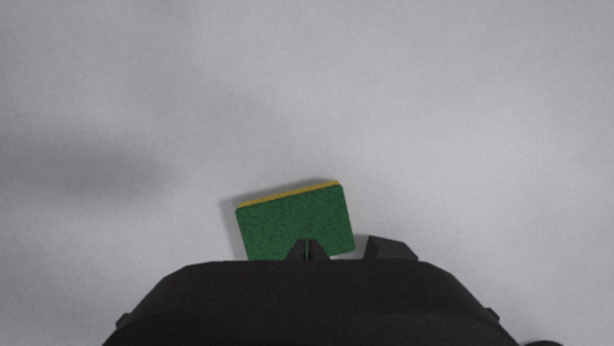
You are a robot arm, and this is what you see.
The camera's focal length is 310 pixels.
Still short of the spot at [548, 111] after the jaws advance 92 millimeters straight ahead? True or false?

true

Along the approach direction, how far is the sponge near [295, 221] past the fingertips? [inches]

I'd say 4.7 inches.

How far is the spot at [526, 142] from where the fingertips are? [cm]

Something like 27.7 centimeters.

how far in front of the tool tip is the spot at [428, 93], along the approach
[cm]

About 15.4 centimeters along the axis.

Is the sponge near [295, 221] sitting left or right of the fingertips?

Should be left.

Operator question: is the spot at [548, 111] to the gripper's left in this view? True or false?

false

